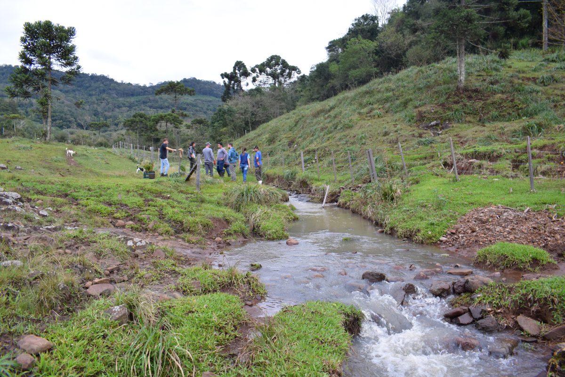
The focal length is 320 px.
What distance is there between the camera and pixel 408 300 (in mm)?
5078

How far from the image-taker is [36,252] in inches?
179

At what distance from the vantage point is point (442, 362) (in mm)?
3734

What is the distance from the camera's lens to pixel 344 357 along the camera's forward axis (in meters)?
3.61

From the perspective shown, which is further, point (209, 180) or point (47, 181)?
point (209, 180)

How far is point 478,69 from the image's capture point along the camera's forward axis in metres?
24.0

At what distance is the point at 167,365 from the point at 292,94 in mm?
50458

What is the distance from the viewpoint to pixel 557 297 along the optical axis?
419cm

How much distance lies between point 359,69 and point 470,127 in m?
19.1

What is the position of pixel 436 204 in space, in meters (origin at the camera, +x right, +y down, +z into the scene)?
(4.42, 0.45, 9.24)

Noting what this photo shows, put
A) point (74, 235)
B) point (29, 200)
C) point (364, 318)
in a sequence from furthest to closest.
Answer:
point (29, 200) → point (74, 235) → point (364, 318)

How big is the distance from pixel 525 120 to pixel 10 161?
25206 mm

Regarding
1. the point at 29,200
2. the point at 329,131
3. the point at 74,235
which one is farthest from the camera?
the point at 329,131

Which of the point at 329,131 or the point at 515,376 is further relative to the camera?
the point at 329,131

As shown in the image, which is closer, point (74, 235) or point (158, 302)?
point (158, 302)

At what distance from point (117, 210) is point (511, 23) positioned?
33664 mm

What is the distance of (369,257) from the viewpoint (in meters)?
7.08

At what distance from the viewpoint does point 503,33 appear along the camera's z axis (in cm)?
2805

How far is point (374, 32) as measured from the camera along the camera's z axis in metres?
43.6

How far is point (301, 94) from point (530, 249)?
1753 inches

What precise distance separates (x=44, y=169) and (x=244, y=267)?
1371 cm

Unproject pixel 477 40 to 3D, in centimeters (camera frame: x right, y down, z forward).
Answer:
(1464, -1114, 2427)

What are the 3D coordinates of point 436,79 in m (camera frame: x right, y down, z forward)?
(11.66, -8.25, 24.41)
